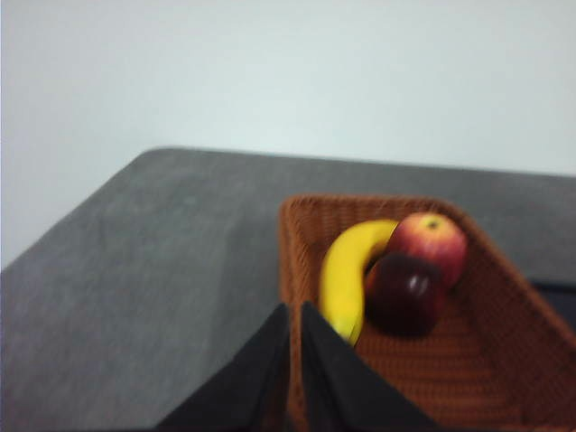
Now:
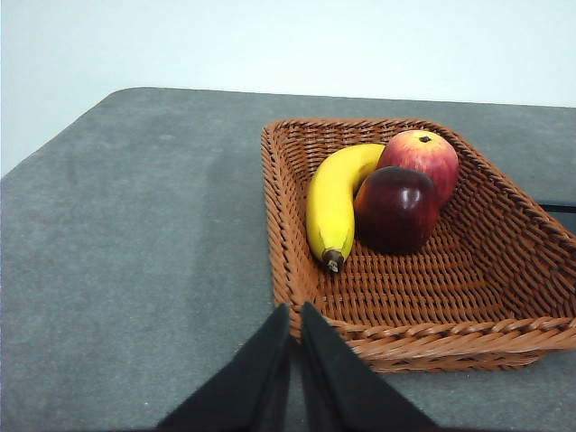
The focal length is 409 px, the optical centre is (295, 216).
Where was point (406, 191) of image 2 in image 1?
[414, 278]
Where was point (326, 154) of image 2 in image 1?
[340, 229]
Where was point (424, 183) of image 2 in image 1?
[432, 271]
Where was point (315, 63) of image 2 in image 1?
[333, 130]
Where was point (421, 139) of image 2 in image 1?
[429, 225]
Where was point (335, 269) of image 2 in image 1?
hidden
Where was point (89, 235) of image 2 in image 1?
[115, 303]
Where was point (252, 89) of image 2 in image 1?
[273, 152]
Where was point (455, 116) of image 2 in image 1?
[468, 184]
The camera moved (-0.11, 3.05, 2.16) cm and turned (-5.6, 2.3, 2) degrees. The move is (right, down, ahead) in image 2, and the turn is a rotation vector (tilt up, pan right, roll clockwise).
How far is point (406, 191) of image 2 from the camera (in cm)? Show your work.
In image 1: (414, 278)
Lens distortion: small
With the camera's turn undone = (414, 278) rotated by (5.6, -2.3, -2) degrees = (397, 233)
Shift in y = 233 - 191 = 42 px
Pixels from centre = 233 - 216 = 17 px
Depth = (focal length * move down - pixels from centre * move ahead) / shift = (409 * 3.05 - 17 * 2.16) / 42 = (1247.45 - 36.72) / 42 = 1210.73 / 42 = 28.8 cm
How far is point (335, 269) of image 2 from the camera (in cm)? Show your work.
In image 1: hidden, so can't triangulate
Depth by eye: about 27.2 cm
